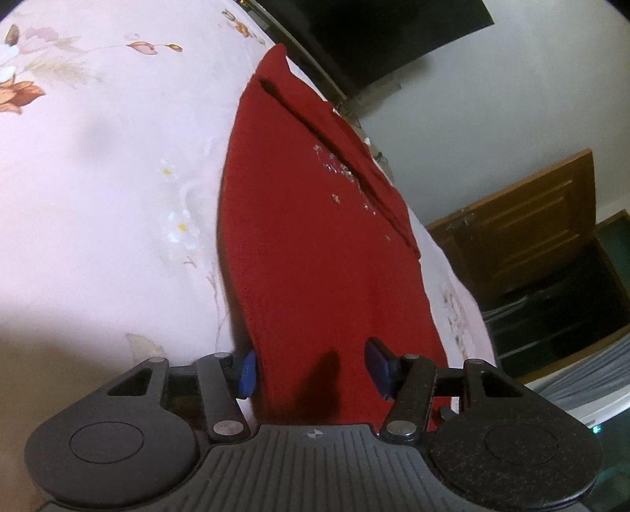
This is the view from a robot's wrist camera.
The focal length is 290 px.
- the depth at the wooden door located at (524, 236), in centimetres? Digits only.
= 155.6
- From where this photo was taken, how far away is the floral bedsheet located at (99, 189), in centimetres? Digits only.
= 10.2
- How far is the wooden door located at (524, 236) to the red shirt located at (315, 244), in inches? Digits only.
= 74.9
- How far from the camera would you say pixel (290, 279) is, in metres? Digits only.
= 0.186
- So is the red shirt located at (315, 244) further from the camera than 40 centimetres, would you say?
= no
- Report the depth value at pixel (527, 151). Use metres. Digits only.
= 1.240
